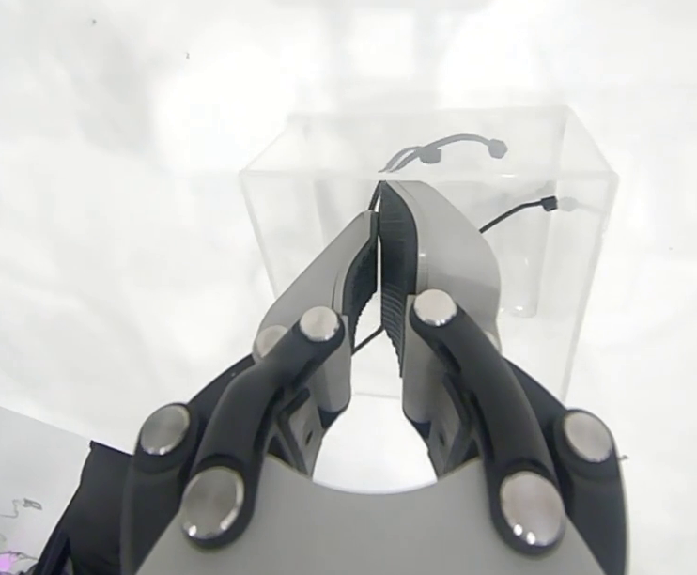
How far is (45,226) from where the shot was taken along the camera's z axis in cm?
20.3

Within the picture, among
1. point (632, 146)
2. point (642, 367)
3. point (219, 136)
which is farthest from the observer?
point (642, 367)

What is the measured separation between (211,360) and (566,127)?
0.686ft

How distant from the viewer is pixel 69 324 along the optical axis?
0.254m

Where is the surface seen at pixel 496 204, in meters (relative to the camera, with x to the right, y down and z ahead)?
(0.052, -0.030, 0.140)

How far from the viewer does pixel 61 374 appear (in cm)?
29.5

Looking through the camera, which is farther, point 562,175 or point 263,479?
point 562,175

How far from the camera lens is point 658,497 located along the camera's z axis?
23.2cm

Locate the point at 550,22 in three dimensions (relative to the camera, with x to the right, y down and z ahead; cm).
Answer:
(5.5, -7.2, 9.8)

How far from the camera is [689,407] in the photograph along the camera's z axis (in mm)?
184

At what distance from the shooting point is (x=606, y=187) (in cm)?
12.6

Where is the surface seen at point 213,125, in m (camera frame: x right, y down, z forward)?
(-0.048, -0.059, 0.144)

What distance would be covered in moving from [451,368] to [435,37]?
0.091 metres

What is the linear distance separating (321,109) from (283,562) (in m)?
0.116

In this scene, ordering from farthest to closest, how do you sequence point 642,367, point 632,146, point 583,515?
point 642,367, point 632,146, point 583,515

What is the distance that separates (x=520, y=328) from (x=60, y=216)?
20.9 centimetres

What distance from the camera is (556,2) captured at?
95 mm

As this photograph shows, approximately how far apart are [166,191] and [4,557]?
5341 millimetres

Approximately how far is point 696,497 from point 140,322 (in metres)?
0.299

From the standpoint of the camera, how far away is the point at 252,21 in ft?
0.383

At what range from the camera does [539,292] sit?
0.161 m

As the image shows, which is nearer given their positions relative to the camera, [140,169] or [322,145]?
[322,145]
